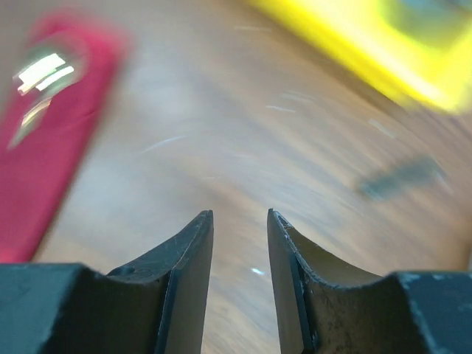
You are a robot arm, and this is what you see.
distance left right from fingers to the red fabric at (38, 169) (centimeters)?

For the red fabric at (38, 169): 18.8 centimeters to the left.

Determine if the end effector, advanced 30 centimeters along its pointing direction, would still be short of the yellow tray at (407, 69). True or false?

false

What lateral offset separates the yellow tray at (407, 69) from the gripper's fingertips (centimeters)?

About 13.7 centimeters to the right, I think.

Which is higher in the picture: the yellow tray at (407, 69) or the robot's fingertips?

In the picture, the yellow tray at (407, 69) appears higher than the robot's fingertips.

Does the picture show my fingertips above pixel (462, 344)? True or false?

True.

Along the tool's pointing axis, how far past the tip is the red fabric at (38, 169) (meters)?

About 0.098 meters, forward only.

